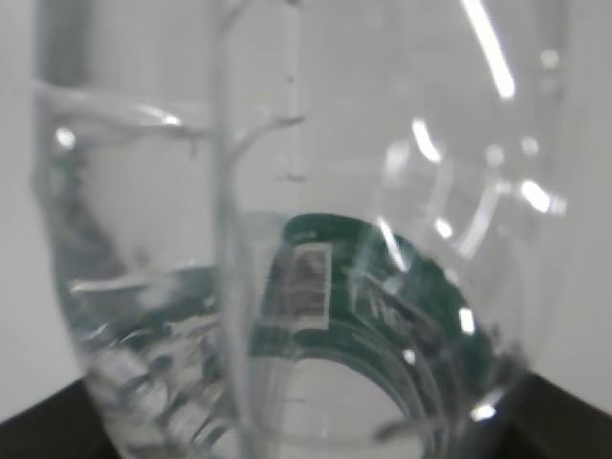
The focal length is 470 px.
### Checking: how far is the point at (513, 410) from my camera right now in m? Number only.
0.071

### nearer the camera? the point at (13, 235) or the point at (25, 426)
point at (25, 426)

### Say the depth of the point at (76, 438). Use m. Number only.
0.062

### ok so the point at (27, 405) and the point at (15, 423), which one is further away from the camera in this shot
point at (27, 405)

### What depth would a depth sensor at the camera report for the point at (36, 331) in m? Number only.
0.333

